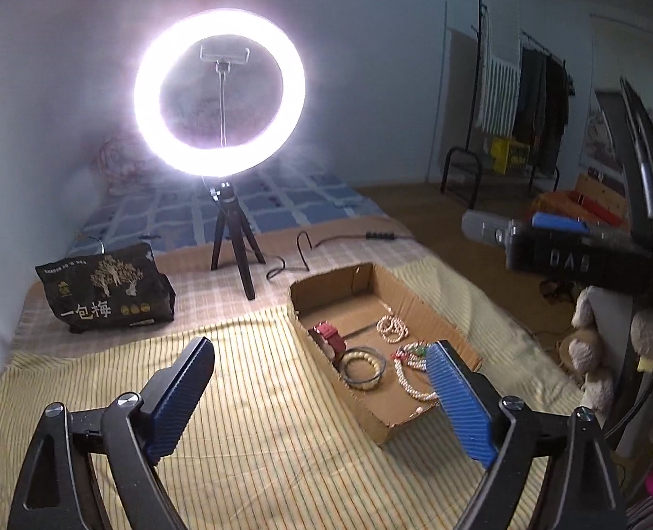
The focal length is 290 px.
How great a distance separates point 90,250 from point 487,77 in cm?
230.9

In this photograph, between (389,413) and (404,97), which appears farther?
(404,97)

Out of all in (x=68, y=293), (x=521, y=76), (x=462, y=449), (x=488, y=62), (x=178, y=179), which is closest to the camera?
(x=462, y=449)

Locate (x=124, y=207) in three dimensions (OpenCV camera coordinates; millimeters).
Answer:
(-737, -208, 865)

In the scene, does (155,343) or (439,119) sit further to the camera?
(439,119)

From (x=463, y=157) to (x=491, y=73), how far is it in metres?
0.761

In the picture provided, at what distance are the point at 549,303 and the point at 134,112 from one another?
1492mm

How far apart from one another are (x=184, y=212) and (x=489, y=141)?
219.8cm

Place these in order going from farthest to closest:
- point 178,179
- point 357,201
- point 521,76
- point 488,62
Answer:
point 521,76, point 488,62, point 178,179, point 357,201

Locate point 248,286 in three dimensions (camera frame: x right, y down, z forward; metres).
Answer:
(-0.140, 0.039, 0.508)

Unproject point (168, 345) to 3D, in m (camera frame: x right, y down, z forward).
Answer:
(-0.242, 0.126, 0.390)

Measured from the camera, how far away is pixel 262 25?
0.303 metres

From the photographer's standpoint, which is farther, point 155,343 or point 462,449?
point 155,343

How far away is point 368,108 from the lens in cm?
174.7

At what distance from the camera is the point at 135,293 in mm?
386

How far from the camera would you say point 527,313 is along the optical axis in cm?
96.7

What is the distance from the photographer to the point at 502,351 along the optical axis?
40.9cm

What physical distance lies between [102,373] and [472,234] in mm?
493

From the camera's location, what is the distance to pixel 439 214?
5.683 feet

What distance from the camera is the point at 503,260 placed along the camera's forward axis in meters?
1.315

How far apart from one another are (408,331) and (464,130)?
2315 millimetres

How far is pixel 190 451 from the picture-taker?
26.1 cm

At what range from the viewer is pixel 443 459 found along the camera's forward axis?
26.9 centimetres
